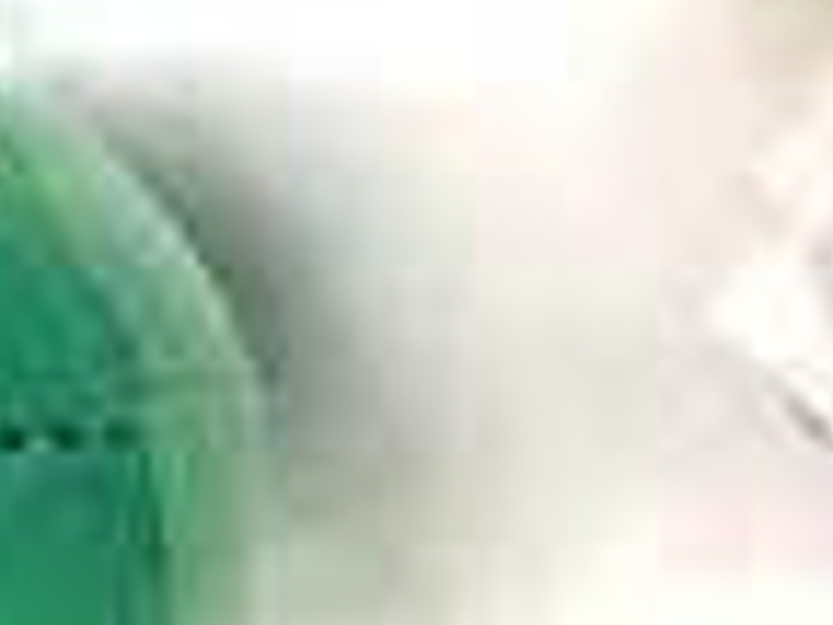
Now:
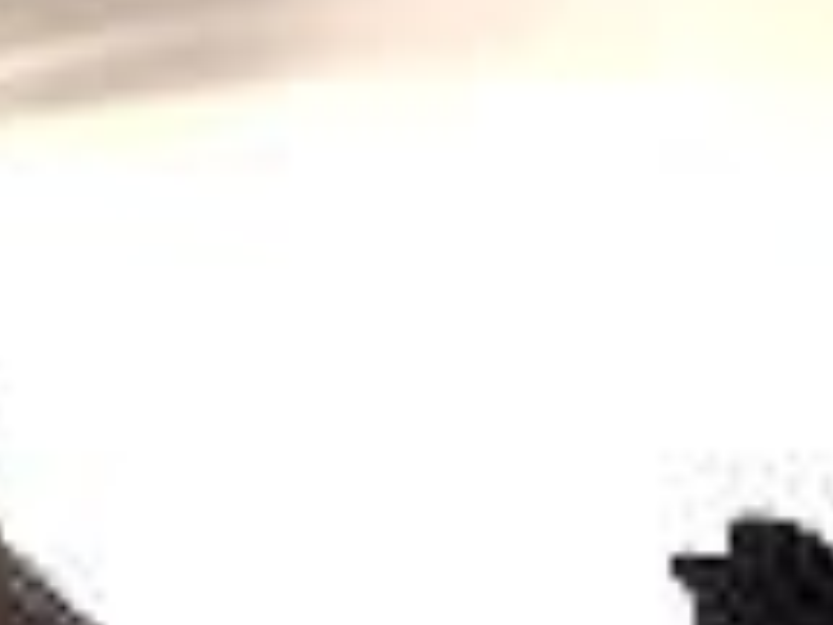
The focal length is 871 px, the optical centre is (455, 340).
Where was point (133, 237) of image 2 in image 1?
out of view
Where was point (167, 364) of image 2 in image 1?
out of view
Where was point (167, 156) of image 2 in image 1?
out of view
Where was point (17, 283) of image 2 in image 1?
out of view
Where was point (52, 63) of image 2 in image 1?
out of view
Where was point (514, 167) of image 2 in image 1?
out of view
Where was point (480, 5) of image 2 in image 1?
out of view
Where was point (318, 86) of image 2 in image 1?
out of view
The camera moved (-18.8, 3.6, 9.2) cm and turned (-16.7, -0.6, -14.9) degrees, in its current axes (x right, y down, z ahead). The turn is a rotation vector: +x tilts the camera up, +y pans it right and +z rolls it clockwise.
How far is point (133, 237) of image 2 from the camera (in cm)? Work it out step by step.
Match in image 1: out of view, so can't triangulate
Depth: about 22.0 cm
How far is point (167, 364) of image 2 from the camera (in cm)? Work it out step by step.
Match in image 1: out of view, so can't triangulate
Depth: about 23.6 cm
